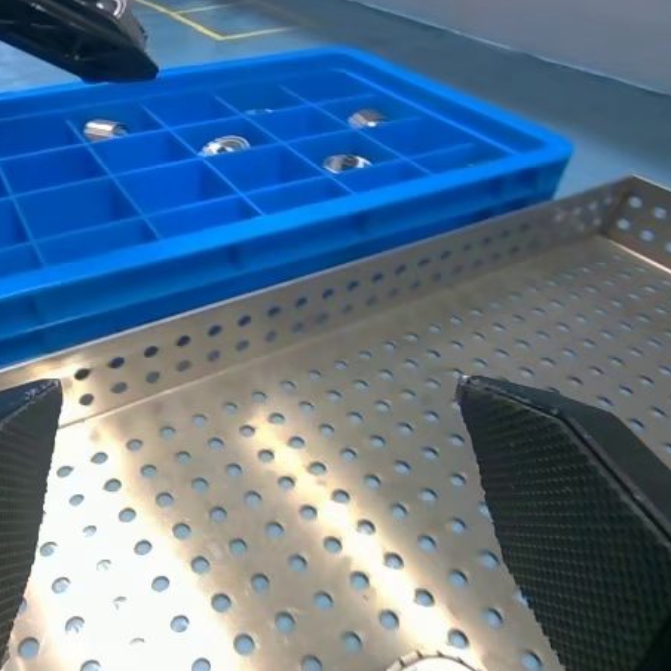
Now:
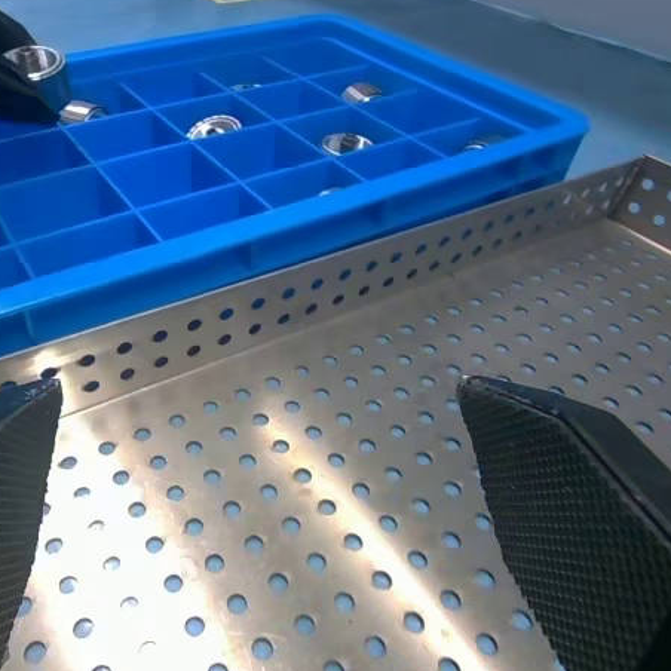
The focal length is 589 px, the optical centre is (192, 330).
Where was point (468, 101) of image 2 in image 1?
[463, 126]
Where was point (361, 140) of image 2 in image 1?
[360, 160]
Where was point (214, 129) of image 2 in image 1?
[224, 148]
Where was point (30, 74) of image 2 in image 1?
moved
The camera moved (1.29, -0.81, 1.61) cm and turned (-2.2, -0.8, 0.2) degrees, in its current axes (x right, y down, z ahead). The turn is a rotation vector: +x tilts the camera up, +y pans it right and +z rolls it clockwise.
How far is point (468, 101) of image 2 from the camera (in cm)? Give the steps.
Same point in image 1: (463, 126)
Lens distortion: small
Without the rotation = (463, 126) rotated by (2.2, 0.8, -0.2) degrees = (476, 98)
Shift in x = 476 - 468 = 8 px, too small to triangulate
Depth ≈ 37.5 cm
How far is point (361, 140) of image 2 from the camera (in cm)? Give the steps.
Same point in image 1: (360, 160)
Lens distortion: small
Without the rotation = (360, 160) rotated by (2.2, 0.8, -0.2) degrees = (370, 134)
Shift in x = 370 - 361 = 9 px, too small to triangulate
Depth ≈ 37.4 cm
